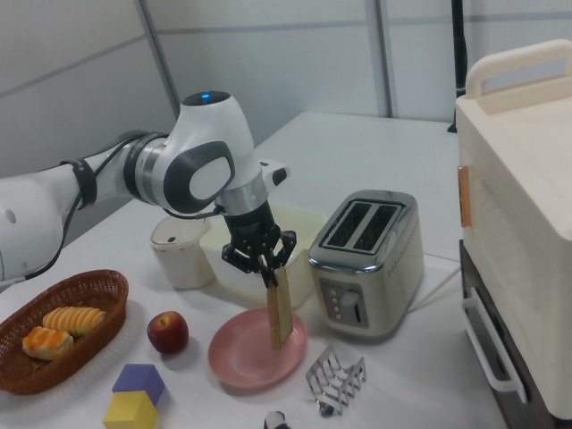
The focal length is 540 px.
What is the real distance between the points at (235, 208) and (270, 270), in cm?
16.0
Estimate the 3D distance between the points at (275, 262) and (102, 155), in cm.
33.2
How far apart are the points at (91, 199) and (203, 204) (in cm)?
15.1
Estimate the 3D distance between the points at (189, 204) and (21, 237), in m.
0.223
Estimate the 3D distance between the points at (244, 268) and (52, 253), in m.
0.385
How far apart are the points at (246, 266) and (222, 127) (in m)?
0.273
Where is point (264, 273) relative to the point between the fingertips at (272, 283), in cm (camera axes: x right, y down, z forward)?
-1.3, -2.2, -2.8
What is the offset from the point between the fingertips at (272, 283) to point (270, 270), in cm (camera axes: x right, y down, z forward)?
-0.2, -2.7, -3.3
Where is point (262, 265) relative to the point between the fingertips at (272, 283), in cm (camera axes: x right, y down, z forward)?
-1.6, -3.4, -2.6
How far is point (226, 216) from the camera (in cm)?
84.2
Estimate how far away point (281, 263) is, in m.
0.910
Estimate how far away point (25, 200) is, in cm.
55.4
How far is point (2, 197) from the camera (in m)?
0.544
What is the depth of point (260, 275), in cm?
93.3
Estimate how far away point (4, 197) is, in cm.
54.4
